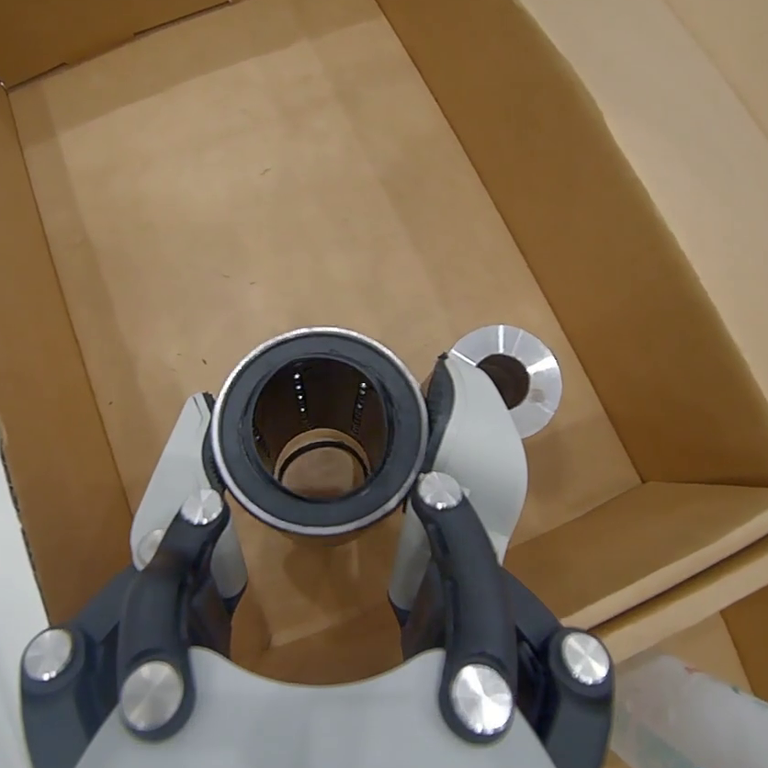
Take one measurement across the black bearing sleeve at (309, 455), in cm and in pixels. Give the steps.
Actual size ≈ 5.2 cm
Opposite edges: (277, 528), (363, 335)
Size in pixels = √((363 − 277)² + (528 − 335)²) = 211 px
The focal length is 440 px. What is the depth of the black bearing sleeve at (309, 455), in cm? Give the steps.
Distance from the camera = focal length × actual size ÷ size in pixels = 440 × 5.2 ÷ 211 = 10.8 cm
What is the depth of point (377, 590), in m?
0.175
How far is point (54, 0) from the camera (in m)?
0.193
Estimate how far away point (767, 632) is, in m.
0.147
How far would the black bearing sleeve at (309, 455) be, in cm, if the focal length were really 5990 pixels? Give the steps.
Distance from the camera = focal length × actual size ÷ size in pixels = 5990 × 5.2 ÷ 211 = 147.6 cm
